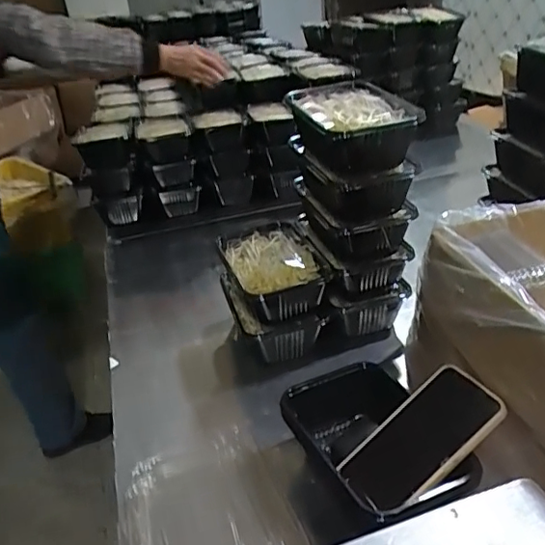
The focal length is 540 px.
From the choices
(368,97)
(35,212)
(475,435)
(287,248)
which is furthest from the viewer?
(35,212)

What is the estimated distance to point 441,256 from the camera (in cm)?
56.9

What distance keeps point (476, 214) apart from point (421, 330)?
0.493 feet

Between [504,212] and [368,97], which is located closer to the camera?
[504,212]

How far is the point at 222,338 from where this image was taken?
815mm

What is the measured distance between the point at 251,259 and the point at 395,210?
0.649 feet

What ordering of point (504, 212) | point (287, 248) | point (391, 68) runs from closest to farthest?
point (504, 212)
point (287, 248)
point (391, 68)

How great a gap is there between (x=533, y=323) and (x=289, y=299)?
308 millimetres

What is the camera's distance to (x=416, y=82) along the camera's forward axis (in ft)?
4.559

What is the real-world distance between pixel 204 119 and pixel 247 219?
0.230m

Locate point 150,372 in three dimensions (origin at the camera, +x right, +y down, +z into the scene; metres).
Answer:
(-0.168, 0.138, 0.748)

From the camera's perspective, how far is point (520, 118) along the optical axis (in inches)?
32.98

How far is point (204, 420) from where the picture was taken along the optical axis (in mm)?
649

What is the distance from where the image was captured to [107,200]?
118.4 cm

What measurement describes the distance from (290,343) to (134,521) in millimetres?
278

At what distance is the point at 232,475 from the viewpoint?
590 millimetres

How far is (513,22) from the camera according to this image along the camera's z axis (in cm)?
237.3

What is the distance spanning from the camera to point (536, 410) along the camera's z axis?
43.9 centimetres

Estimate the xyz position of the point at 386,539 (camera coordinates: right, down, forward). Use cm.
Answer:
(7.9, 18.6, 37.9)

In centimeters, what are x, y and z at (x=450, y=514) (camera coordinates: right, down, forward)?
(12.8, 17.3, 38.9)

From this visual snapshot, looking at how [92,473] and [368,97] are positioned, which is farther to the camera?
[92,473]

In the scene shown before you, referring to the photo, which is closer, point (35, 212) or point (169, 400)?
point (169, 400)

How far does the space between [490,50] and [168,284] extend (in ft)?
7.177
